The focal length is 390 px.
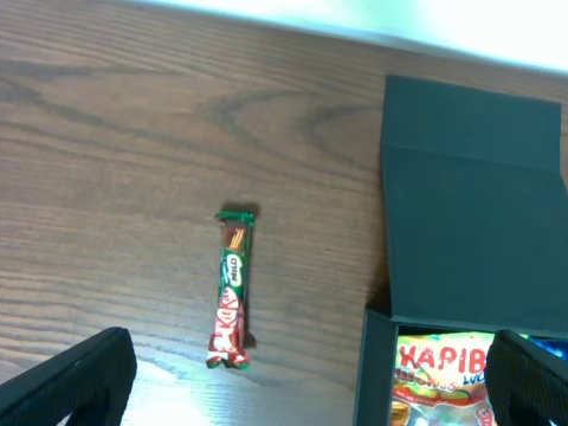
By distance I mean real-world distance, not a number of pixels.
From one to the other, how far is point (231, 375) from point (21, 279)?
0.21m

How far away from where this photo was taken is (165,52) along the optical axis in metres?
0.39

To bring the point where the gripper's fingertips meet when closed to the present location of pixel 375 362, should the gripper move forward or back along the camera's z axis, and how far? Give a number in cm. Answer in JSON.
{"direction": "forward", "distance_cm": 23.1}

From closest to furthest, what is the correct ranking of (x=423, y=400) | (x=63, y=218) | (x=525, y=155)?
(x=423, y=400) < (x=63, y=218) < (x=525, y=155)

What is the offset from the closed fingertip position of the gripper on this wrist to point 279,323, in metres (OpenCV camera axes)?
(-0.008, 0.071, 0.270)

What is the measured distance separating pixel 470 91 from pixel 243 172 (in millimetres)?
258

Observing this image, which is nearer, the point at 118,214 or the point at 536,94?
the point at 118,214

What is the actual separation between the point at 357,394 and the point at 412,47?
0.36 metres

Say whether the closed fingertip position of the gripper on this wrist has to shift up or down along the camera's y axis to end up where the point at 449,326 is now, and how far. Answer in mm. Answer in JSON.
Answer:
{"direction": "down", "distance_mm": 54}

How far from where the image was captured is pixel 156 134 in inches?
15.00

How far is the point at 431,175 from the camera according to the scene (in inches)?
14.66

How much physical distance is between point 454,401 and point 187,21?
0.45m

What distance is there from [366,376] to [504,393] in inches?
11.29

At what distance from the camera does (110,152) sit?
1.236ft

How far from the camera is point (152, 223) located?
0.37m

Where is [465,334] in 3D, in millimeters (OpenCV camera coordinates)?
(169, 113, 345)

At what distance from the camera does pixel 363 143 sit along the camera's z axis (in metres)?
0.39

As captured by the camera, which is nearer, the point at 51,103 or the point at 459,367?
the point at 459,367

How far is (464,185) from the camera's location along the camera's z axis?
37.0 centimetres

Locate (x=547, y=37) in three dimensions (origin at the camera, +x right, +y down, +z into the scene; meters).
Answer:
(0.276, -0.185, 0.383)

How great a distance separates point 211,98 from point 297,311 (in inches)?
8.90

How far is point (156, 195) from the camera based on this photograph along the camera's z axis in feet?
1.23

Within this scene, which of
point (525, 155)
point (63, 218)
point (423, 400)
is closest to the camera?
point (423, 400)

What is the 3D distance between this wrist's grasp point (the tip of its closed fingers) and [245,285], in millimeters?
259

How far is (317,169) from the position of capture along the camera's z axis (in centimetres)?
38.4

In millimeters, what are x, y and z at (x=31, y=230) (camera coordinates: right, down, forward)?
(-232, 16, 365)
